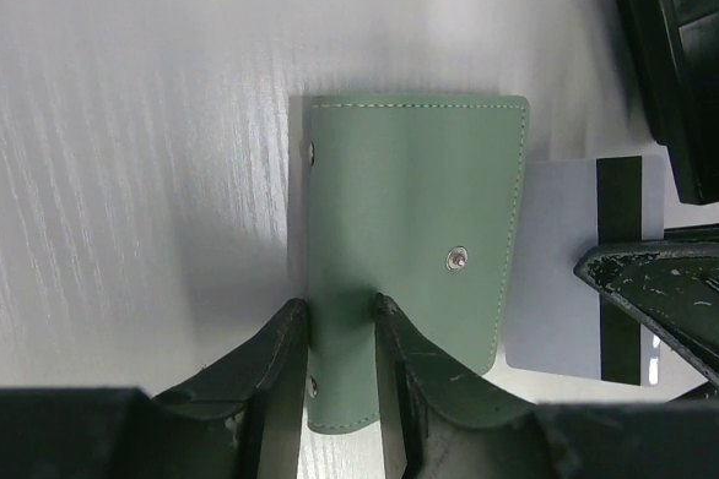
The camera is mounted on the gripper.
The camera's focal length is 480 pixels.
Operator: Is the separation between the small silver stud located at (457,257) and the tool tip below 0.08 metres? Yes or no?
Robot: Yes.
